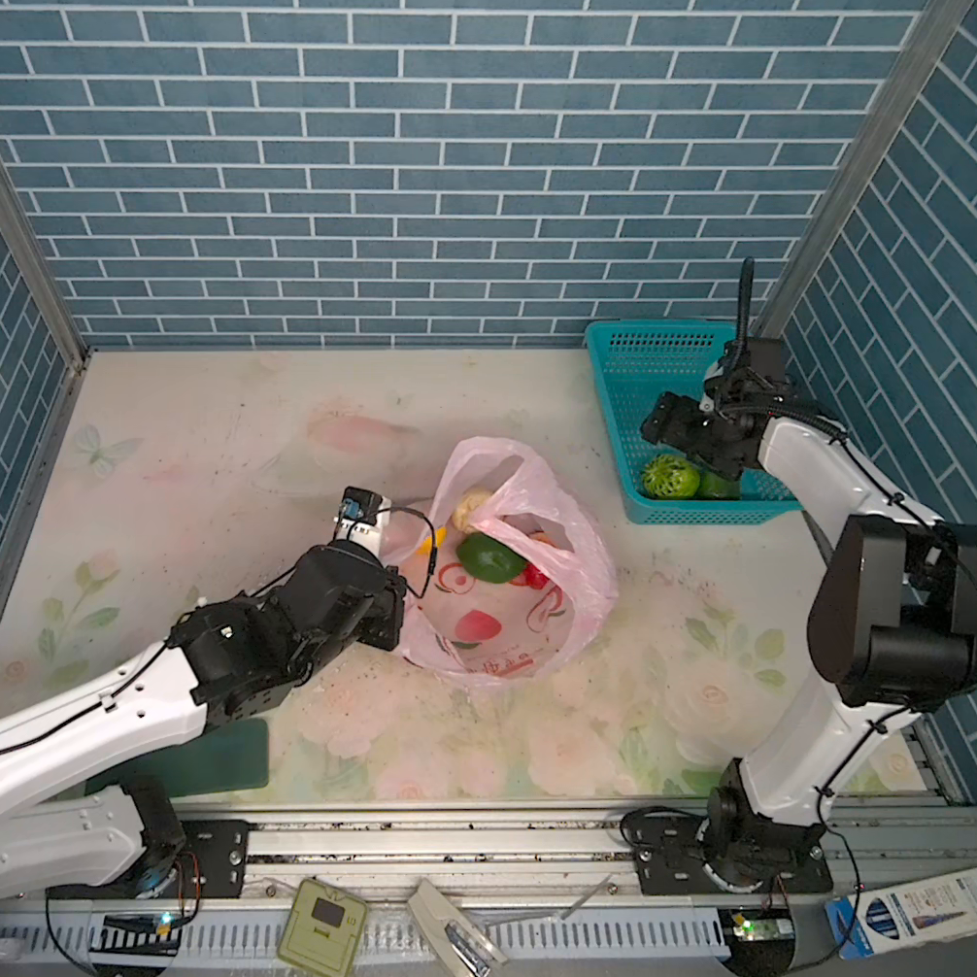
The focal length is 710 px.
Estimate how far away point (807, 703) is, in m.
0.576
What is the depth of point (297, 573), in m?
0.559
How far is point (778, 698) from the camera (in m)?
0.869
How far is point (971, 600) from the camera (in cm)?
49.7
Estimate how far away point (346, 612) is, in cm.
56.2
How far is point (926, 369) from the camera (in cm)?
88.5
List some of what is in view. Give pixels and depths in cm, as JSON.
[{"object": "aluminium base rail", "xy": [916, 888], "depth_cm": 72.1}, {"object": "white blue box", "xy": [972, 899], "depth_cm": 71.8}]
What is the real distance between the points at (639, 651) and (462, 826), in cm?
30.5
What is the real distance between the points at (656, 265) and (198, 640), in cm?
92.7
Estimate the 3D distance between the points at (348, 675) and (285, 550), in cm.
19.9
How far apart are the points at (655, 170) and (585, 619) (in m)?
0.642
